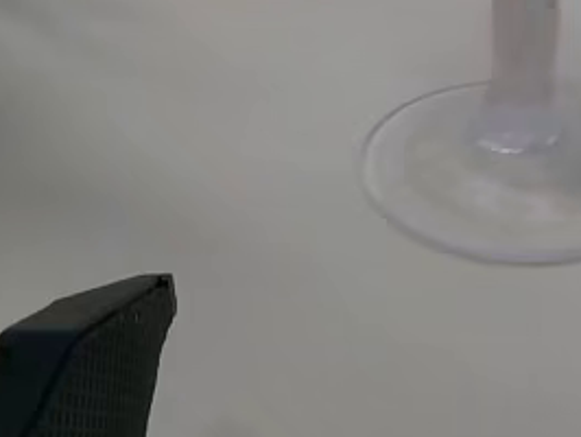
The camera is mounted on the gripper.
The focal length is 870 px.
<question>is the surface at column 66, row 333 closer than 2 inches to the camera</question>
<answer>No</answer>
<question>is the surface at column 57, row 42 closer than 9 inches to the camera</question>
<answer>No</answer>
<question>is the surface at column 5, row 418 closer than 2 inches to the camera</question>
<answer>No</answer>
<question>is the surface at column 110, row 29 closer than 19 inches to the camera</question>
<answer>Yes</answer>
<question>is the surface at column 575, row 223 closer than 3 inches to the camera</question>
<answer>No</answer>
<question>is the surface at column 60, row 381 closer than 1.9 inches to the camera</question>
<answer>No</answer>
